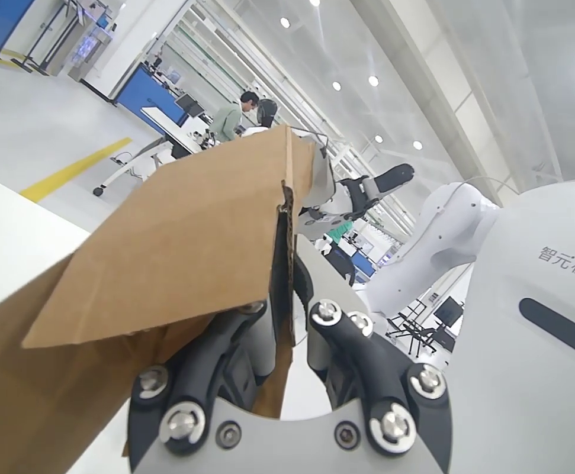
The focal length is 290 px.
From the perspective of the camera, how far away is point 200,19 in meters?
5.58

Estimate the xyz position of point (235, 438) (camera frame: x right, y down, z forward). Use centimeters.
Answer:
(-1.2, 4.6, 6.2)

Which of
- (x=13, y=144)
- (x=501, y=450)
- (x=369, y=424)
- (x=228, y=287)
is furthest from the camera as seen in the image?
(x=13, y=144)

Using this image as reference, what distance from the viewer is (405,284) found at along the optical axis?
0.51 meters

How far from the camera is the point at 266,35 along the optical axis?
19.165 ft

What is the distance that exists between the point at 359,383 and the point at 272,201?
0.245ft

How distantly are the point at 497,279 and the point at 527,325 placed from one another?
61 mm

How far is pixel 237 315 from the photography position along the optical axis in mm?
93

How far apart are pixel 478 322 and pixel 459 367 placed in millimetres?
60

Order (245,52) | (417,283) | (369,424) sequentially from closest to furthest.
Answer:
(369,424) < (417,283) < (245,52)

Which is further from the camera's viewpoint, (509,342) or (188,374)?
(509,342)

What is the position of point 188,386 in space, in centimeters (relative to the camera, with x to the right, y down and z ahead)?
(-2.5, 3.8, 7.1)

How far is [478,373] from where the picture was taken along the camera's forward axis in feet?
1.00

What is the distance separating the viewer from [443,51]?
4.71 metres

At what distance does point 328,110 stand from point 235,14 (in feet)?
9.05

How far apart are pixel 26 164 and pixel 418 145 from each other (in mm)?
6783

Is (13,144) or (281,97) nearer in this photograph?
(13,144)

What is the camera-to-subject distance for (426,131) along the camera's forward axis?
608.6cm

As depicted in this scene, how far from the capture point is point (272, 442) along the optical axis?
0.06 meters

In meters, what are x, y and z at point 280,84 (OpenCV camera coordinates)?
(-0.159, -3.384, 6.210)

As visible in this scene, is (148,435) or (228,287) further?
(228,287)

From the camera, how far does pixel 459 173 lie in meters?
6.32

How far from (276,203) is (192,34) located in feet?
23.85
